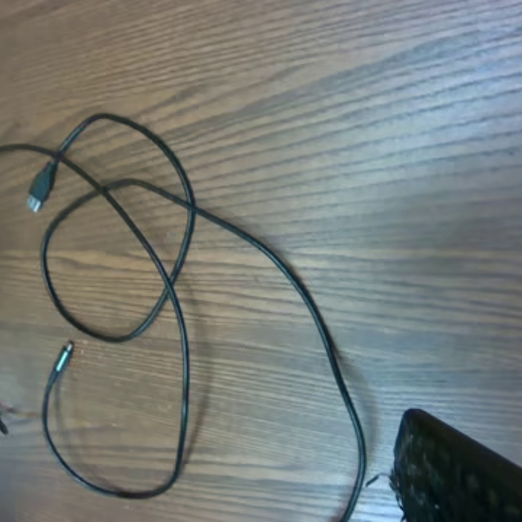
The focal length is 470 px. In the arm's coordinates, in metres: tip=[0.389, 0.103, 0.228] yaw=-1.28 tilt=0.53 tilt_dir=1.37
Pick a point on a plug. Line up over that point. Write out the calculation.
Plug: pixel (42, 186)
Spot straight below the gripper: (365, 253)
Error right in the picture ≈ -0.273 m
Error up in the picture ≈ 0.038 m
Picture right, in the arm's axes = (cos(yaw), sin(yaw)) = (cos(-1.28), sin(-1.28)) = (0.287, -0.958)
Picture up, in the arm's axes = (-sin(yaw), cos(yaw)) = (0.958, 0.287)
Move = error right * picture right + error up * picture up = -0.273 * (0.287, -0.958) + 0.038 * (0.958, 0.287) = (-0.042, 0.272) m
Target = tip + move = (0.389, 0.103) + (-0.042, 0.272) = (0.347, 0.375) m
Length of the move = sqrt((-0.042)^2 + 0.272^2) = 0.275 m
Lined up already (within 0.02 m)? 0.275 >= 0.02, so no
